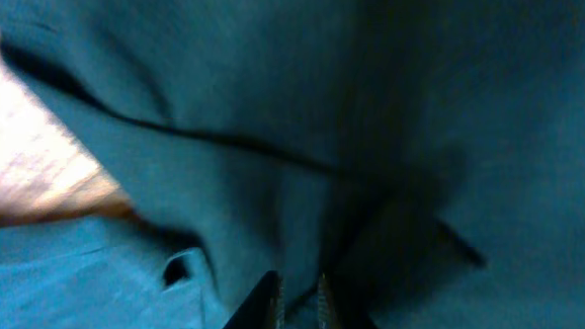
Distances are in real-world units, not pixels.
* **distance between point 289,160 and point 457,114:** 5cm
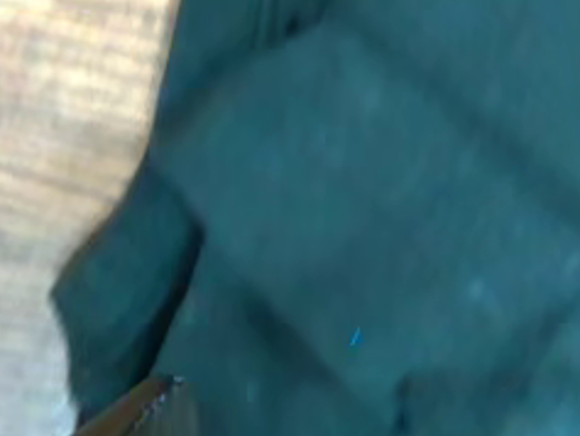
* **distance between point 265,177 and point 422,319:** 5cm
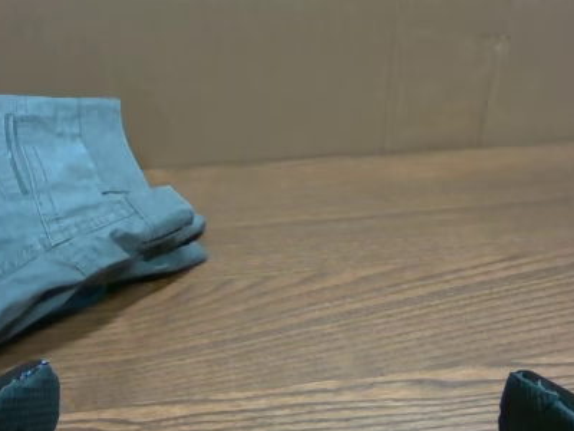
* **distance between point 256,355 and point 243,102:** 36cm
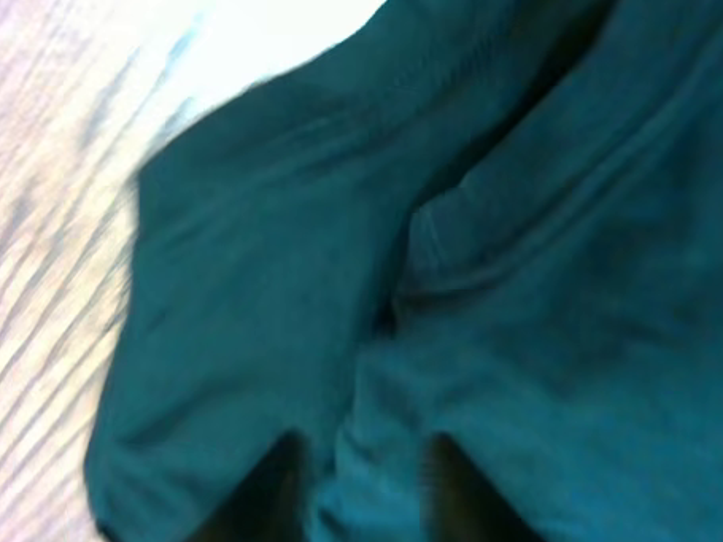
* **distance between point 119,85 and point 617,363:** 17cm
